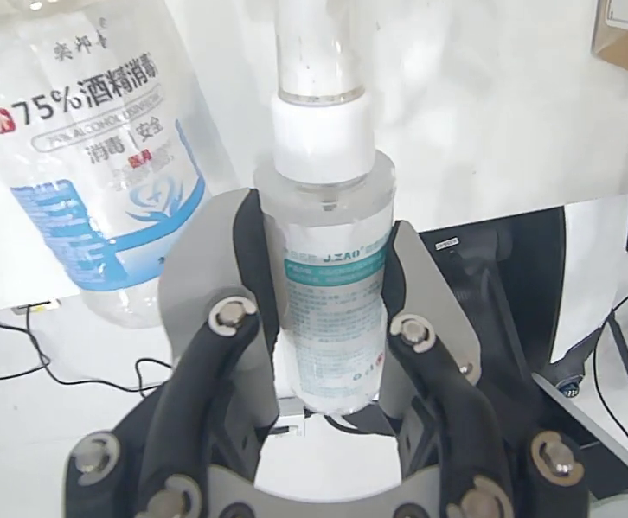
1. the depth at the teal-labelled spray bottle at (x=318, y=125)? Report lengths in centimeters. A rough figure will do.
10 centimetres
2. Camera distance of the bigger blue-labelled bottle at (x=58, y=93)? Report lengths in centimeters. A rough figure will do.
12 centimetres
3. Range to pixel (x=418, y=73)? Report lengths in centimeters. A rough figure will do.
18 centimetres
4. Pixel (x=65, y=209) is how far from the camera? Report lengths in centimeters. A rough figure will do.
14 centimetres
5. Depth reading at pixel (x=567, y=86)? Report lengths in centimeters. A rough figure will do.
19 centimetres
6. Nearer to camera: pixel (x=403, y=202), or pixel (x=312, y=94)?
pixel (x=312, y=94)
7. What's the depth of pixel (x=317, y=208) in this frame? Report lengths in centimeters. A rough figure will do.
11 centimetres
